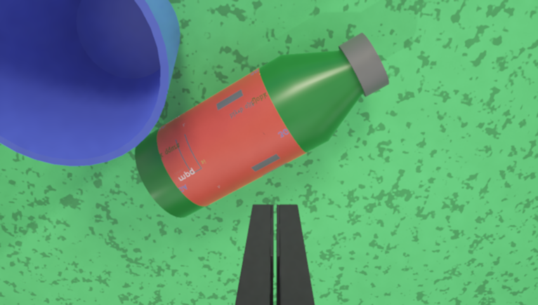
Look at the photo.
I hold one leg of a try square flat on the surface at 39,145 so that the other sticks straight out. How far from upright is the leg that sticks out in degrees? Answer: Approximately 81°
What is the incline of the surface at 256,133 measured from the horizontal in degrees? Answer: Approximately 11°
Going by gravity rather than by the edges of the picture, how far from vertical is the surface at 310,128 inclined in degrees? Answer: Approximately 75°
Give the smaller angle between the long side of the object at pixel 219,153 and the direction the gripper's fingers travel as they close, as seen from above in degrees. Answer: Approximately 30°
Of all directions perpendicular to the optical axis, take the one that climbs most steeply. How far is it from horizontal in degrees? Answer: Approximately 25°
